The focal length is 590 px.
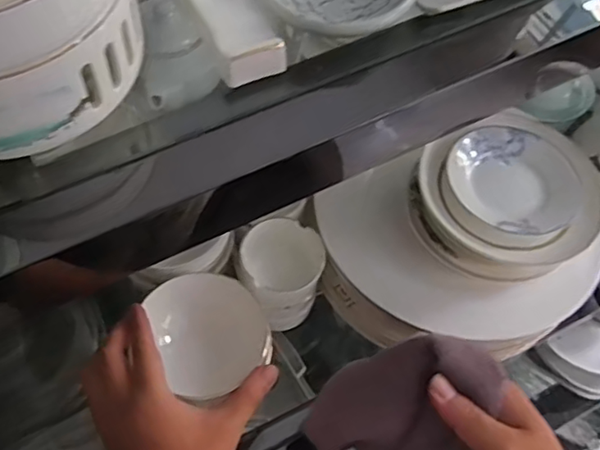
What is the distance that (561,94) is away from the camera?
2.275 ft

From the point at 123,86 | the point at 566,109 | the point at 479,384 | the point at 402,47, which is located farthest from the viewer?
the point at 566,109

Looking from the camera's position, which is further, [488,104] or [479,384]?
[488,104]

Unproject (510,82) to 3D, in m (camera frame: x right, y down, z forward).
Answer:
(0.240, -0.166, 0.724)

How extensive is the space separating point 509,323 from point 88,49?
1.908 ft

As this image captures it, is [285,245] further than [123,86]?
Yes

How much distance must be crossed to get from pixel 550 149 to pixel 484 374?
0.238 m

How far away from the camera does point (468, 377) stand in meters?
0.410

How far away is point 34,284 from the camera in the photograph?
472mm

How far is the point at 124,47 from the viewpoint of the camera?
0.880 feet

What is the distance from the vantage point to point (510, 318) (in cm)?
69.1

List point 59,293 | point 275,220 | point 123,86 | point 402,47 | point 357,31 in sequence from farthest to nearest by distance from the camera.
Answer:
point 275,220 → point 59,293 → point 402,47 → point 357,31 → point 123,86

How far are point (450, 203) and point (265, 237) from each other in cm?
16.3

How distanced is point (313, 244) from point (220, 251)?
87 mm

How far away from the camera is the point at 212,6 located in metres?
0.304

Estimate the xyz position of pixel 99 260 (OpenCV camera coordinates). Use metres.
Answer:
(-0.285, 0.050, 0.802)

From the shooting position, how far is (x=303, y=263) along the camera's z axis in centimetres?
55.0

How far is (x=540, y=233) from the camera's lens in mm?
501

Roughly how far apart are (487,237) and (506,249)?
0.058 feet

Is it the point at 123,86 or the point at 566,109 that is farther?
the point at 566,109

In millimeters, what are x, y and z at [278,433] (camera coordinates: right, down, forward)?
(-28, 238, 669)

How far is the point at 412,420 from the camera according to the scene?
43.1 centimetres

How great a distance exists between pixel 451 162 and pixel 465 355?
0.182 m
